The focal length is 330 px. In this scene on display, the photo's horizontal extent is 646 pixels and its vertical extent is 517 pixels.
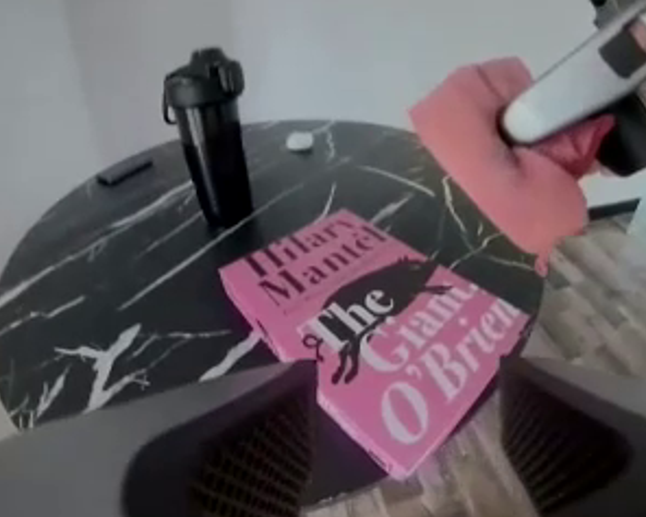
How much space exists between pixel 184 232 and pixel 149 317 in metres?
0.146

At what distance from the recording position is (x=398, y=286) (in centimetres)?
29.3

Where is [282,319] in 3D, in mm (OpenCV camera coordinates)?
(-34, 51, 281)

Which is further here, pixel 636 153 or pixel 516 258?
pixel 516 258

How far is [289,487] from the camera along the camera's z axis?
3.21 inches

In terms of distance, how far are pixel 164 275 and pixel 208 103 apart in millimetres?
199

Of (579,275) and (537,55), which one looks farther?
(579,275)

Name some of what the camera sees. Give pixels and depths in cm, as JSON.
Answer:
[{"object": "cloth", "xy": [494, 160], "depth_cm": 13.0}, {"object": "black bottle", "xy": [210, 138], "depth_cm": 37.6}, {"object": "small white disc", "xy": [300, 142], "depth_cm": 64.1}, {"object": "book", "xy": [374, 323], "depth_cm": 26.7}]

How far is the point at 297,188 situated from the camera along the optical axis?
514 millimetres

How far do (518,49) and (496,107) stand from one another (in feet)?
3.636

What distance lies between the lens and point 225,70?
331 mm

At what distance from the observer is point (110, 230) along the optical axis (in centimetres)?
46.8

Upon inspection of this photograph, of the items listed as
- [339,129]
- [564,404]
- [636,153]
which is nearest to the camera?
[564,404]

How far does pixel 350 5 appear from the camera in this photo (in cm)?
76.9

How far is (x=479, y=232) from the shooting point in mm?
385

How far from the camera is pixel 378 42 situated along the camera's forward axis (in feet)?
2.752

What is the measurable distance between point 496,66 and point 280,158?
515 millimetres

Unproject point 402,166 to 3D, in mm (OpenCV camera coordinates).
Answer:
(137, -161, 551)
